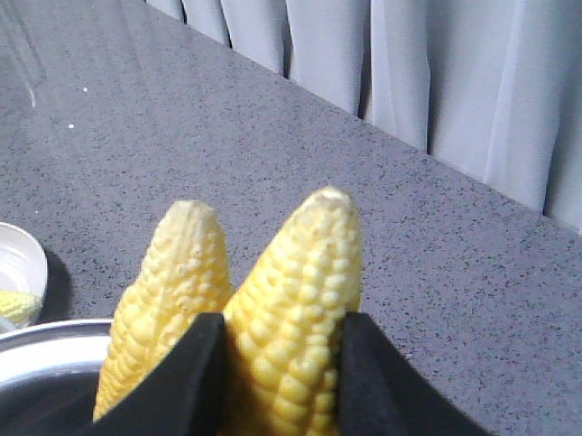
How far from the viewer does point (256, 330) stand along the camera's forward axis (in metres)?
0.115

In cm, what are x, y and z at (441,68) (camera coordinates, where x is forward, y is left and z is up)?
(46.4, -12.4, 12.4)

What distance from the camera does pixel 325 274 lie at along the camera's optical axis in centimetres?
11.2

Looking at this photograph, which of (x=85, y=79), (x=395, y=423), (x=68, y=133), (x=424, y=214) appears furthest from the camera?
(x=85, y=79)

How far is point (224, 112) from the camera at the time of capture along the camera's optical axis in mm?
603

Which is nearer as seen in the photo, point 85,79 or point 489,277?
point 489,277

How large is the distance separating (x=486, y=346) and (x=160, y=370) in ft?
1.006

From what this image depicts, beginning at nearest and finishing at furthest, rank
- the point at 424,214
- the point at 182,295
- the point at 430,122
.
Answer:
the point at 182,295 → the point at 424,214 → the point at 430,122

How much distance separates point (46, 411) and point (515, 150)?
349 millimetres

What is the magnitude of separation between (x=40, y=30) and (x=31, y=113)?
0.848ft

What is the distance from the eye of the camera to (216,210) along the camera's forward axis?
1.594 feet

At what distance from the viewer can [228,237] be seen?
45.8cm

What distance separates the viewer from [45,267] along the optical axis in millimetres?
417

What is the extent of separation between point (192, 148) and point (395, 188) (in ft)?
0.695

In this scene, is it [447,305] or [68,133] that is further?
[68,133]

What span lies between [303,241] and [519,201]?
376 millimetres

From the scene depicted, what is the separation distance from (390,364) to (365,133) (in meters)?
0.464

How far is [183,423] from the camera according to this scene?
0.077 m

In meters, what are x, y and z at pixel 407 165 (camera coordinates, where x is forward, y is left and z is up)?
(0.498, -0.104, 0.047)

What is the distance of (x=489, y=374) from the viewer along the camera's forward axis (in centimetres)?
34.1

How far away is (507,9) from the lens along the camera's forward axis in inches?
15.35

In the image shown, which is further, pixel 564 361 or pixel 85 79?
pixel 85 79

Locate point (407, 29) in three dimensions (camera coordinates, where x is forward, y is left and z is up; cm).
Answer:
(44.2, -9.2, 14.9)
